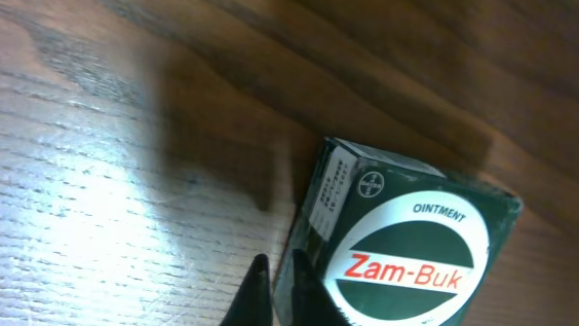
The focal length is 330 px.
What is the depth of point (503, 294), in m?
0.15
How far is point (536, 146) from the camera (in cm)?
12.8
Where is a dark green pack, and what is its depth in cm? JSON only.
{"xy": [403, 224], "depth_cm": 9.1}
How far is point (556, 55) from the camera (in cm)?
11.7
